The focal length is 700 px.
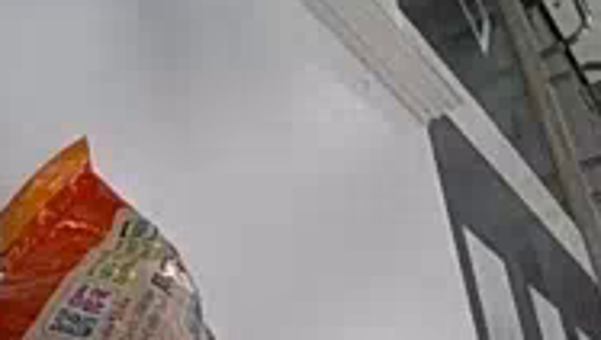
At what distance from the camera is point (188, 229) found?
1.134 feet

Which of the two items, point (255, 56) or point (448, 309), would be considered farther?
point (448, 309)

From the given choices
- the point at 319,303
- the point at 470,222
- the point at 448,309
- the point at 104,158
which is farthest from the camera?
the point at 470,222

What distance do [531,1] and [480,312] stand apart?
21.384 ft

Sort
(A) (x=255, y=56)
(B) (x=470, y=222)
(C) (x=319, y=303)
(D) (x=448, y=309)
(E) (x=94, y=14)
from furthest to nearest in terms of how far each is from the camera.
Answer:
(B) (x=470, y=222) > (D) (x=448, y=309) > (A) (x=255, y=56) > (C) (x=319, y=303) > (E) (x=94, y=14)

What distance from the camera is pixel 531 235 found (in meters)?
4.85

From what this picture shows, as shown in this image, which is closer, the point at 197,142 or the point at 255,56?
the point at 197,142

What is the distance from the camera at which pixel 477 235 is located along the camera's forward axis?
373.3 centimetres

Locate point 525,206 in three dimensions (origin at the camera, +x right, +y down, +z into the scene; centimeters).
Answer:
(154.9, 27.4, 509.5)

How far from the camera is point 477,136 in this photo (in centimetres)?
465.5

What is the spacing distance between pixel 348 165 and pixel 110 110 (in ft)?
0.86

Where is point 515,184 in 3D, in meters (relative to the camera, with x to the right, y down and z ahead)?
(1.483, 0.118, 5.114)

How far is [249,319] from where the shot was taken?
1.170ft

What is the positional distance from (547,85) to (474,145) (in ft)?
11.81

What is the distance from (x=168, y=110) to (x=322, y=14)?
0.970 feet

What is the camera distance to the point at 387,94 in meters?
0.72

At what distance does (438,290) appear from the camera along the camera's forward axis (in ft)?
2.00

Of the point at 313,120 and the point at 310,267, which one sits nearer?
the point at 310,267

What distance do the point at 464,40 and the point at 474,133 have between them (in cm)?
128.6

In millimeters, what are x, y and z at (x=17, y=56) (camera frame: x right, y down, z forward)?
(-122, -49, 295)

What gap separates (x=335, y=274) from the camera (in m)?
0.46

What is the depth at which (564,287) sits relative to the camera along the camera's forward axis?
5.06 m

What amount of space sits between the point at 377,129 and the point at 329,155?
5.17 inches
